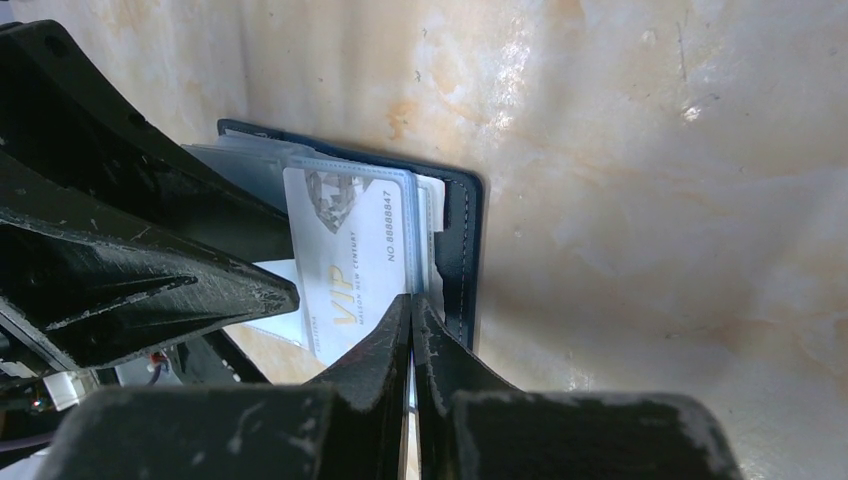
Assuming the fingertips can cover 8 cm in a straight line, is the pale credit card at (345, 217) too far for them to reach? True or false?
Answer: False
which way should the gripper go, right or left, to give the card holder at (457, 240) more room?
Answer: left
